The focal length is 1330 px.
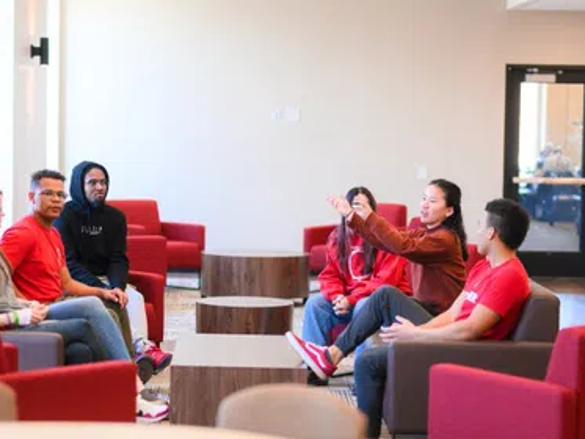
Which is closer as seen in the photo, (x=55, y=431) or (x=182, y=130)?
(x=55, y=431)

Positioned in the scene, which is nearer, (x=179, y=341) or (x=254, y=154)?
(x=179, y=341)

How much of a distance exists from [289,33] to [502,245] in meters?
9.76

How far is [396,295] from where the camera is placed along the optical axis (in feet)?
23.0

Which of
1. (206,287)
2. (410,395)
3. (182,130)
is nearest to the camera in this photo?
(410,395)

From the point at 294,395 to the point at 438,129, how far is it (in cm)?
1217

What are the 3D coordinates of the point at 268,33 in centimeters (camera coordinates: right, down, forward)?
(-27, -216, 1549)

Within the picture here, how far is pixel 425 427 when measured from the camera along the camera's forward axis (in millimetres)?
6090

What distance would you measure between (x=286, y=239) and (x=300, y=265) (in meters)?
3.32

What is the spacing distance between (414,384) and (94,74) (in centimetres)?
1007

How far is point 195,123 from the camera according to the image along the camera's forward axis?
1549cm

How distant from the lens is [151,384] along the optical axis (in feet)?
27.0

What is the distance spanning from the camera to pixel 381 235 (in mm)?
7497

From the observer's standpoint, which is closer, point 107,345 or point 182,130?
point 107,345

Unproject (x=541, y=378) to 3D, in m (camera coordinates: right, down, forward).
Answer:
(1.13, 0.72, 5.99)

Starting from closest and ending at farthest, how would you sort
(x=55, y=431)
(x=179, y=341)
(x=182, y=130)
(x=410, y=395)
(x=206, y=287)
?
(x=55, y=431)
(x=410, y=395)
(x=179, y=341)
(x=206, y=287)
(x=182, y=130)

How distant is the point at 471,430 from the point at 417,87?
10.6 meters

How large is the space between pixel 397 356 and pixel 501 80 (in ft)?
32.9

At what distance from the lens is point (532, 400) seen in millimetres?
5046

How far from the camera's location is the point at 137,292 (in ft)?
29.4

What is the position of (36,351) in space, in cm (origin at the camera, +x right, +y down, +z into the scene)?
(-120, 62, 618)

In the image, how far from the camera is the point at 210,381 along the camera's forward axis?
647cm

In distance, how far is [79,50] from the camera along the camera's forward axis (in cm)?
1536
